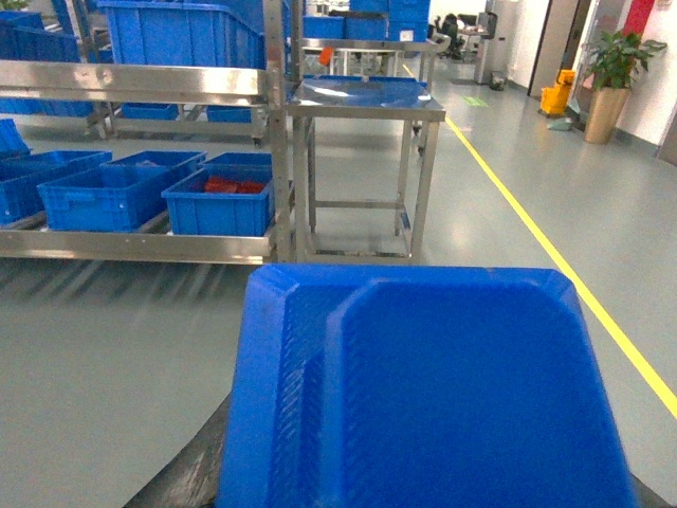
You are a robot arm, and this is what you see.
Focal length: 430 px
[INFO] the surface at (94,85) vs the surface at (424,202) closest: the surface at (94,85)
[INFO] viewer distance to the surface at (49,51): 1.77 m
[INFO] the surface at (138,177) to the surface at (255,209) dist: 0.74 m
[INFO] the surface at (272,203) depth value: 1.64 m
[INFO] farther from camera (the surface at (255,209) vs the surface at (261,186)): the surface at (261,186)
